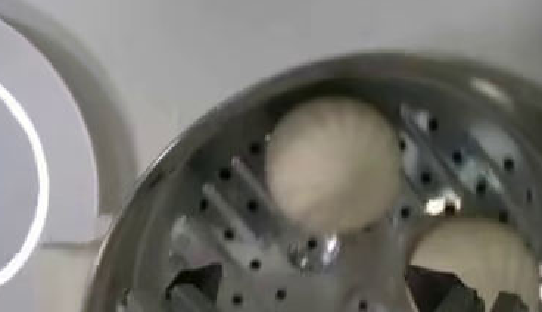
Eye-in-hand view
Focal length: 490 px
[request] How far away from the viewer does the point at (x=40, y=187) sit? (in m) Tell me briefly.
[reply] The distance from the camera to the point at (x=40, y=187) is 0.432 m.
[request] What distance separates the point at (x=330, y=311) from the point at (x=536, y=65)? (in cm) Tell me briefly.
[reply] As the crow flies, the point at (x=330, y=311) to the point at (x=536, y=65) is 30.2 cm.
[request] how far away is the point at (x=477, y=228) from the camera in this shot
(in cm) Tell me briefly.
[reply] Looking through the camera, the point at (x=477, y=228) is about 27.2 cm away.
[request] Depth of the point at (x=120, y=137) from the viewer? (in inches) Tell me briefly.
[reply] From where the picture was taken, the point at (x=120, y=137) is about 17.2 in away.
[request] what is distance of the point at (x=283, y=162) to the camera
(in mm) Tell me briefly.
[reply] Looking through the camera, the point at (x=283, y=162) is about 257 mm away.
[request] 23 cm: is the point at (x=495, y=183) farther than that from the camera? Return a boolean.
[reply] True
